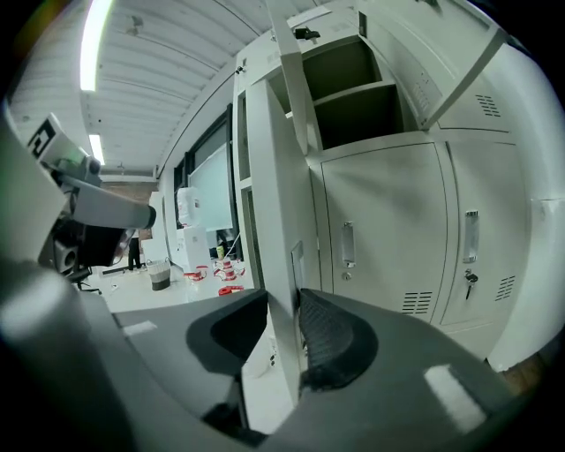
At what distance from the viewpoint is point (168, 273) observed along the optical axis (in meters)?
1.599

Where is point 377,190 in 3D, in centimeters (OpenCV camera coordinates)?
(19.1, -7.1, 23.9)

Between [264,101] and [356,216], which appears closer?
[264,101]

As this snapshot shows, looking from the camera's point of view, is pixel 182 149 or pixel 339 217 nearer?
pixel 339 217

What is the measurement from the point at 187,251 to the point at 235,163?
4.239ft

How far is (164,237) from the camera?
109.01 inches

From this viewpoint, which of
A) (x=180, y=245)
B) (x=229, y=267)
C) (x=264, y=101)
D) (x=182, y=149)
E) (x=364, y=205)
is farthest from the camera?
(x=182, y=149)

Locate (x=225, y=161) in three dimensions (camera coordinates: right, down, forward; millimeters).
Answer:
(-848, -914, 1723)

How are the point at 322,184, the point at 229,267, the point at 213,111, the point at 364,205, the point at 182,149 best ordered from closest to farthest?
the point at 364,205 → the point at 322,184 → the point at 229,267 → the point at 213,111 → the point at 182,149

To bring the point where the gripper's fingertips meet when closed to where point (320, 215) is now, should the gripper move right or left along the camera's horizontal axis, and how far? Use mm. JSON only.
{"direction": "right", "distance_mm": 91}

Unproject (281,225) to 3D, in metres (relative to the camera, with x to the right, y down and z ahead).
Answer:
(-0.003, 0.001, 0.095)

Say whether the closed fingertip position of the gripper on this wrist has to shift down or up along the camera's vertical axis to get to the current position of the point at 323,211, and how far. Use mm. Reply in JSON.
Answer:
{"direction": "up", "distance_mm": 85}

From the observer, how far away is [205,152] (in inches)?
85.20

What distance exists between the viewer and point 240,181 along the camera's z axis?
450 millimetres

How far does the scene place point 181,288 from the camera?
1.563 m

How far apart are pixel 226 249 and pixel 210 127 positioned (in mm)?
2131

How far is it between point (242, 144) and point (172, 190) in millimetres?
3722

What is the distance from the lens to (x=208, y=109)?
153.7cm

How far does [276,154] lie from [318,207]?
234 mm

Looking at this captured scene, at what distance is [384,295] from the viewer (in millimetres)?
244

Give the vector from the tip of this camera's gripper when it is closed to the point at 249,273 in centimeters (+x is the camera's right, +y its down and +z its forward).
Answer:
(-12.3, 12.6, 36.3)

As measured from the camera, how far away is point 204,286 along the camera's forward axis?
76.1cm

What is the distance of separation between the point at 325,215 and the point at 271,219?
0.235m

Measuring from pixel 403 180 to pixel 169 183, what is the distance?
14.096 ft

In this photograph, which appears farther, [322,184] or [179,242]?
[179,242]

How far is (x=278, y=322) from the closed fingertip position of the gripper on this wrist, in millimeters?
32

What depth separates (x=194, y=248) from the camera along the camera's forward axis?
1324 millimetres
